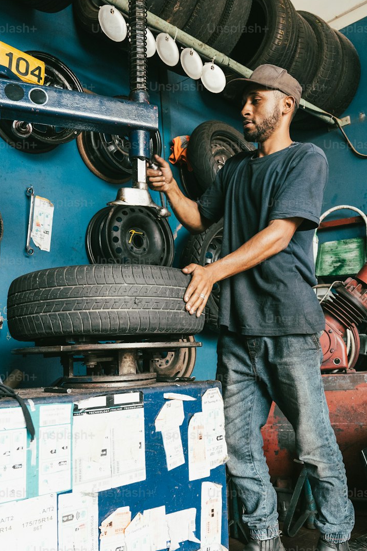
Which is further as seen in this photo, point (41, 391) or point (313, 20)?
point (313, 20)

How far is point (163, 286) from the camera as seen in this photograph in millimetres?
1378

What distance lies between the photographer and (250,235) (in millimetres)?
1835

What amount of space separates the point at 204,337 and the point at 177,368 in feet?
1.64

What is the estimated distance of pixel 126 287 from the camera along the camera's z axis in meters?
1.33

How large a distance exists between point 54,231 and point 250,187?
145cm

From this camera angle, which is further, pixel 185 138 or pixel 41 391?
pixel 185 138

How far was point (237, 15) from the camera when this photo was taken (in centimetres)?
311

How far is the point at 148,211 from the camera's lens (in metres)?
3.17

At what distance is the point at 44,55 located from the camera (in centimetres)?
285

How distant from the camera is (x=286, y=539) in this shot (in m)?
2.09

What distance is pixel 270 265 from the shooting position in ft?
5.54

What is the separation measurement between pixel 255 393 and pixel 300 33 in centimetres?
271

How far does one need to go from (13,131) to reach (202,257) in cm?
130

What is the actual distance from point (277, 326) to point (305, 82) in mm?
2564

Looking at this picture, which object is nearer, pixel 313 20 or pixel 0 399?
pixel 0 399

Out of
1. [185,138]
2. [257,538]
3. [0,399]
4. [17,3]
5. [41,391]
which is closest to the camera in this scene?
[0,399]

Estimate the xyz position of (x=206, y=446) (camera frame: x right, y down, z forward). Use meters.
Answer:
(0.06, 0.48, 1.42)

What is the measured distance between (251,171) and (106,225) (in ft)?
4.20

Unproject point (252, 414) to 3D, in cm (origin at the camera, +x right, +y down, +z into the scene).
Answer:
(24, 49, 177)

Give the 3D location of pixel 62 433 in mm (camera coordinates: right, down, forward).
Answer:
(-270, 353, 1148)

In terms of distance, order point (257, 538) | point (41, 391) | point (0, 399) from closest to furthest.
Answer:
point (0, 399) < point (41, 391) < point (257, 538)

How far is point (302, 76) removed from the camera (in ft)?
11.7
